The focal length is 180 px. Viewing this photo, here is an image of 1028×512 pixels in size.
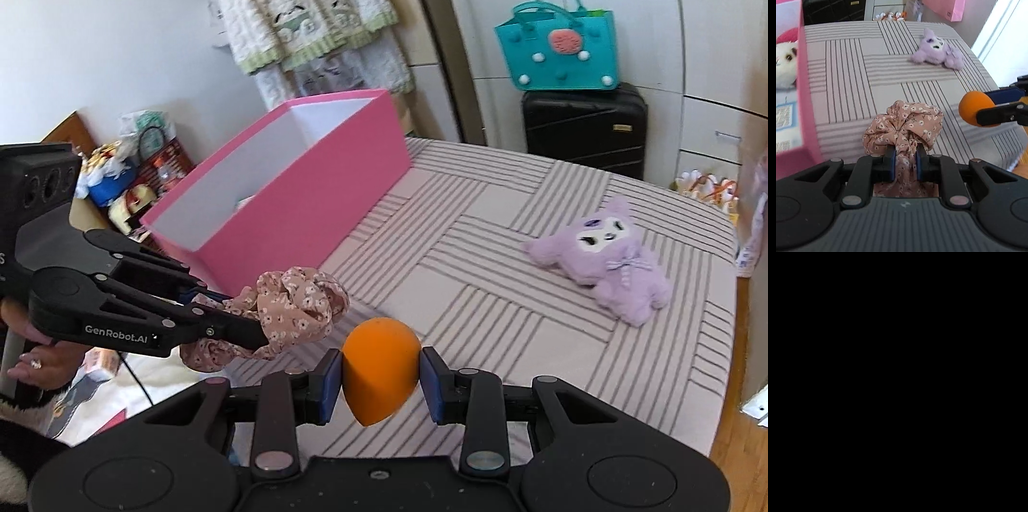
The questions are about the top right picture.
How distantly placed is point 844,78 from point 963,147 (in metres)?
0.222

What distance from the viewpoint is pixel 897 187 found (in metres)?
0.129

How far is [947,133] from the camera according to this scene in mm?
279

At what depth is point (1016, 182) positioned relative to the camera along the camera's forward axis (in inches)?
2.61

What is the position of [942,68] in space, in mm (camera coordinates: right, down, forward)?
(82, -116, 352)

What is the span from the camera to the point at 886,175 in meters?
0.105

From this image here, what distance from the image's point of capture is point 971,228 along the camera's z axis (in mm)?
46

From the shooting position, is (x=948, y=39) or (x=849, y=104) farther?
(x=948, y=39)

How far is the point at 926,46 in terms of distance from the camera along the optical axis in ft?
1.079

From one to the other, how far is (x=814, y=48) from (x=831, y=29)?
73 mm

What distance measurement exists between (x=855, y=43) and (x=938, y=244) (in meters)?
0.372

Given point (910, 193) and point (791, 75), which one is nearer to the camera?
point (910, 193)

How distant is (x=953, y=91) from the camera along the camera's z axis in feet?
1.071

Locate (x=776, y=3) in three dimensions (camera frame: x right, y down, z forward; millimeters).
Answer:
(-221, -202, 205)

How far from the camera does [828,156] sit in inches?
8.76

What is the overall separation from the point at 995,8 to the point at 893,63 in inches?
27.11

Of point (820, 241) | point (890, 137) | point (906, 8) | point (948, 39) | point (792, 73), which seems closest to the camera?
point (820, 241)

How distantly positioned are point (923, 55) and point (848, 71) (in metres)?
0.143

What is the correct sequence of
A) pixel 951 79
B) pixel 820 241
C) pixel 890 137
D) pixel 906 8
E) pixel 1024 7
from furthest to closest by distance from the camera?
pixel 906 8 > pixel 1024 7 > pixel 951 79 > pixel 890 137 > pixel 820 241

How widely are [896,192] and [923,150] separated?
0.037 meters

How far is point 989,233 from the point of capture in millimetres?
43

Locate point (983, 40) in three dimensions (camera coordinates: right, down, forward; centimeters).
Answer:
(43.2, -44.3, 81.9)

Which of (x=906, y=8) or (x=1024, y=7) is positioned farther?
(x=906, y=8)
